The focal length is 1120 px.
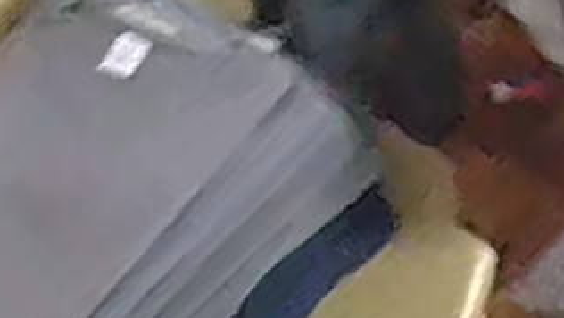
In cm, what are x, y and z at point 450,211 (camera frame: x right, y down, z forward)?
(15.2, 4.8, 100.6)

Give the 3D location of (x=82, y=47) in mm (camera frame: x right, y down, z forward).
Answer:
(-138, -77, 779)

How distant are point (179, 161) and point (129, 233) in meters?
0.061

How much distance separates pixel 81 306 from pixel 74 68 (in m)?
0.161

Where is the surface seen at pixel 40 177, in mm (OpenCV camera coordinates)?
(-160, 12, 743)

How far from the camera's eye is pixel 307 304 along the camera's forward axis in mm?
797

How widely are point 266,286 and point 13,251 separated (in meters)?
0.177

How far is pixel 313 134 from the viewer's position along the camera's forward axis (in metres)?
0.791

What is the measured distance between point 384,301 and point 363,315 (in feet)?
0.076

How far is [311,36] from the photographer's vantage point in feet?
5.045

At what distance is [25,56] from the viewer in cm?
75.4

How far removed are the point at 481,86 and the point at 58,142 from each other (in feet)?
2.915

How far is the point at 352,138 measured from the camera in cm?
80.4

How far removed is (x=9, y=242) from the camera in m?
0.722

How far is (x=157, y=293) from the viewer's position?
29.85 inches

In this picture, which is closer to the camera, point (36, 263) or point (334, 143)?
point (36, 263)

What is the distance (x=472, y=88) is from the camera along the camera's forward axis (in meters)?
1.537

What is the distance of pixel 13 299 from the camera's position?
0.712 m

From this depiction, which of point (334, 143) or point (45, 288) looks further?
point (334, 143)

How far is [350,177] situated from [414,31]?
0.831 meters
